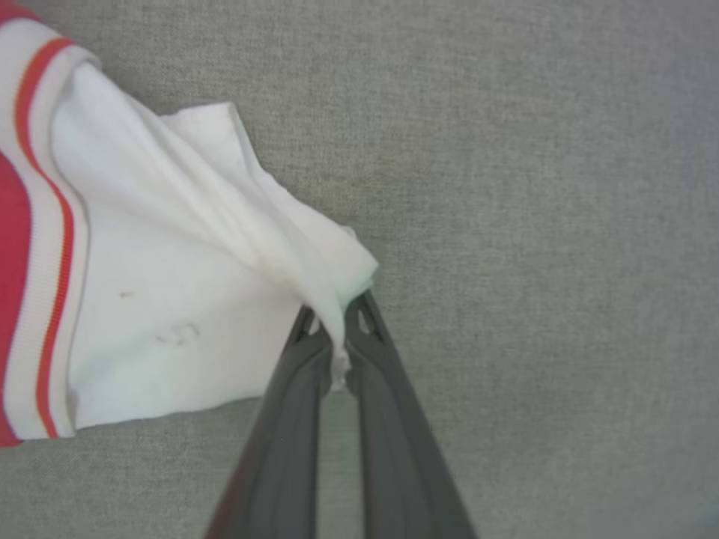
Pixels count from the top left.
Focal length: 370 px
the point at (168, 50) depth (cm) = 11.5
the point at (653, 504) depth (cm) = 16.4
the point at (639, 117) depth (cm) = 15.4
the point at (293, 201) depth (cm) = 11.7
